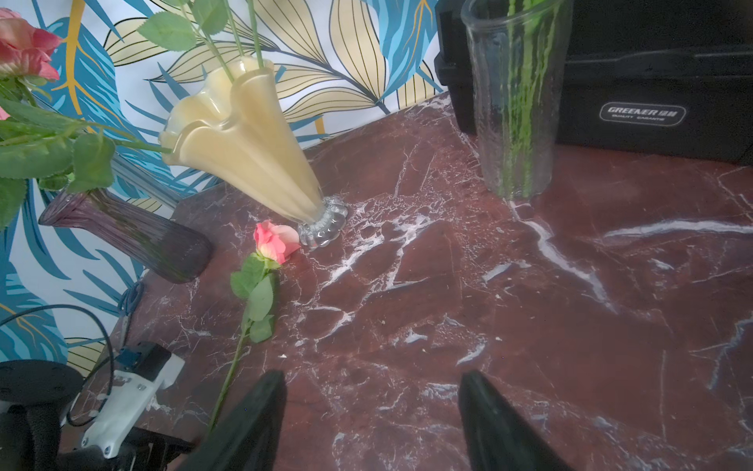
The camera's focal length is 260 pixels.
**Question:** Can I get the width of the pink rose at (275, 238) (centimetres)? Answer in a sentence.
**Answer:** The pink rose at (275, 238) is roughly 7.1 cm across.

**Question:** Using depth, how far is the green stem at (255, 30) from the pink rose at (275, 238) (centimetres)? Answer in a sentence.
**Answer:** The vector from the green stem at (255, 30) to the pink rose at (275, 238) has a length of 24.9 cm.

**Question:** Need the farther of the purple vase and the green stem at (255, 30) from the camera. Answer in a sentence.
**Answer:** Of the purple vase and the green stem at (255, 30), the camera is farther from the purple vase.

